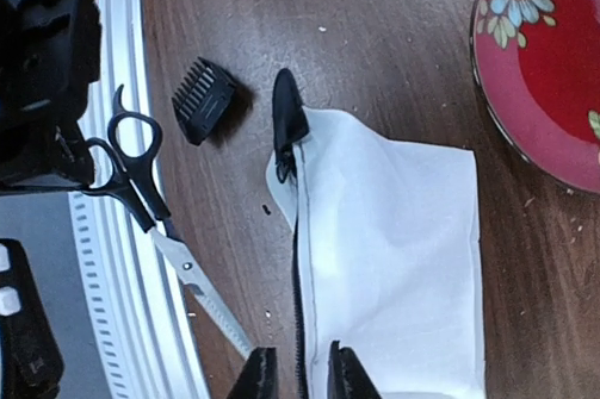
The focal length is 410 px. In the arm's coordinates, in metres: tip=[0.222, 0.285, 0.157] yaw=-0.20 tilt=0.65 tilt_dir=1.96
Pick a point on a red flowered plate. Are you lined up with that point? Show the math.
Red flowered plate: at (571, 35)
Going straight down, the gripper lands at: (400, 266)
Gap right in the image ≈ 0.111 m
Gap up in the image ≈ 0.126 m
Image right, in the arm's axes = (cos(yaw), sin(yaw)) = (cos(-0.20), sin(-0.20)) = (0.980, -0.199)
Image up, in the arm's axes = (-sin(yaw), cos(yaw)) = (0.199, 0.980)
Move = gap right × image right + gap up × image up = 0.111 × (0.980, -0.199) + 0.126 × (0.199, 0.980) = (0.134, 0.101) m
Goal = tip + move = (0.222, 0.285) + (0.134, 0.101) = (0.356, 0.386) m
Distance to move = √(0.134² + 0.101²) = 0.168 m
Lined up (within 0.02 m)? 0.168 ≥ 0.02, so no
